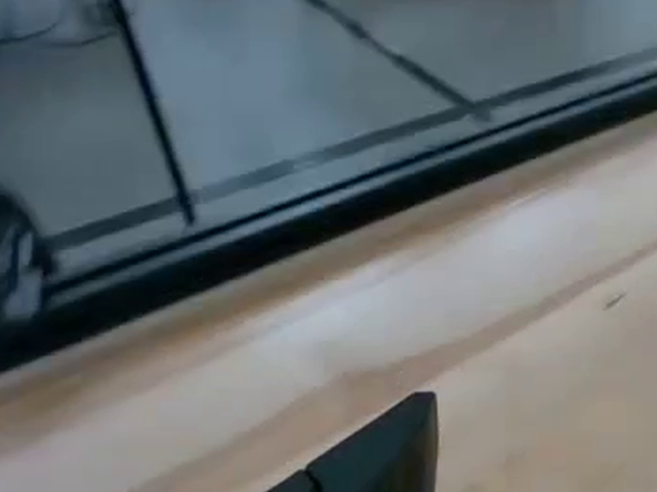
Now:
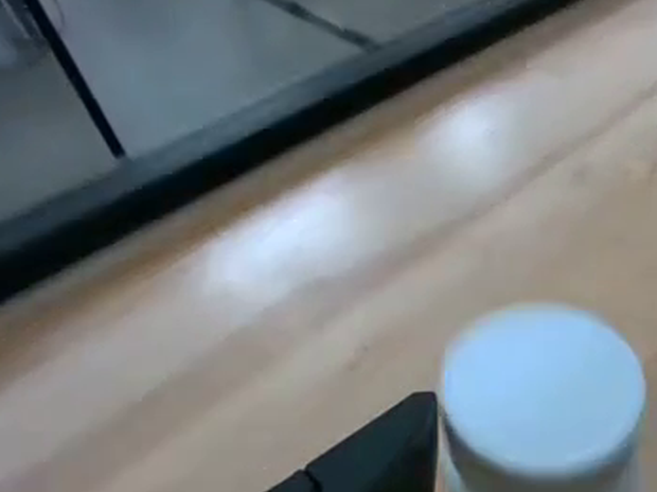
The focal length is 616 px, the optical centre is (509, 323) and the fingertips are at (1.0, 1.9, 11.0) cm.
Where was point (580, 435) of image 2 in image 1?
out of view
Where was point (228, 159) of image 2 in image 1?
[285, 237]
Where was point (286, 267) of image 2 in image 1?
[327, 354]
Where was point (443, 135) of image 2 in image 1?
[490, 239]
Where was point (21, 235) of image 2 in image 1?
[86, 290]
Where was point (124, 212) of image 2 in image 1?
[180, 279]
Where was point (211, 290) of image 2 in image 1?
[254, 365]
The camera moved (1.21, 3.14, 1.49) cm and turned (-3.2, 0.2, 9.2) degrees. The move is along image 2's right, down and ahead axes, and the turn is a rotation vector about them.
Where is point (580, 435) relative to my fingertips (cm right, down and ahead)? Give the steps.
Same point in image 1: out of view, so can't triangulate
Estimated depth ≈ 10.4 cm
Right of the camera = (x − centre x) × depth ÷ focal length = (580 − 509) × 10.4 ÷ 616 = 1.2 cm
Down from the camera = (y − centre y) × depth ÷ focal length = (435 − 323) × 10.4 ÷ 616 = 1.9 cm
From the fingertips = (right, down, depth) − fingertips = (1.2, 1.9, 10.4) − (1.0, 1.9, 11.0) = (0.2, 0.0, -0.6) cm
Is that point where the fingertips would close? yes
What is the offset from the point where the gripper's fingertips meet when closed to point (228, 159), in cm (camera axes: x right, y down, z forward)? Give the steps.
Same point in image 1: (285, 237)
Lens distortion: small
With the camera's turn undone = (285, 237) rotated by (3.2, -0.2, -9.2) degrees = (267, 239)
Disparity in y = 239 − 159 = 80 px
Pixels from centre = 239 − 323 = -84 px
Depth = (focal length × move down − pixels from centre × move ahead) ÷ disparity = (616 × 3.14 − (-84) × 1.49) ÷ 80 = (1934.24 − (-125.16)) ÷ 80 = 2059.4 ÷ 80 = 25.7 cm
Right of the camera = (x − centre x) × depth ÷ focal length = (228 − 509) × 25.7 ÷ 616 = -11.7 cm
Down from the camera = (y − centre y) × depth ÷ focal length = (159 − 323) × 25.7 ÷ 616 = -6.8 cm
From the fingertips = (right, down, depth) − fingertips = (-11.7, -6.8, 25.7) − (1.0, 1.9, 11.0) = (-12.7, -8.7, 14.7) cm
Is that point where the fingertips would close? no
